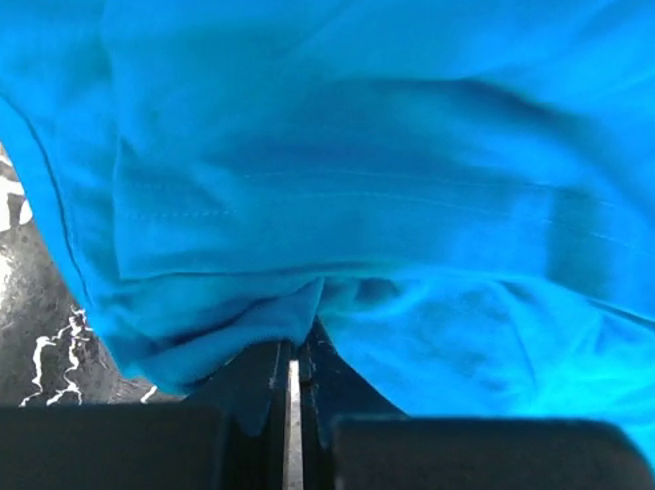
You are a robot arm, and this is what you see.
For this image, determine the depth of the spot at column 639, row 442. Measure in inches.
Roughly 8.4 inches from the viewpoint.
what is distance of the spot at column 517, row 121 to the camera
Measure in inches.
Its depth is about 4.6 inches.
Could you estimate how far the spot at column 638, row 67 is from the camera, in inches?
Maybe 4.4 inches.
Which is further off, the spot at column 181, row 365 or the spot at column 570, row 318?
My answer is the spot at column 570, row 318.
How far does the camera sit from the spot at column 3, row 341, in inches?
The depth is 5.8 inches.
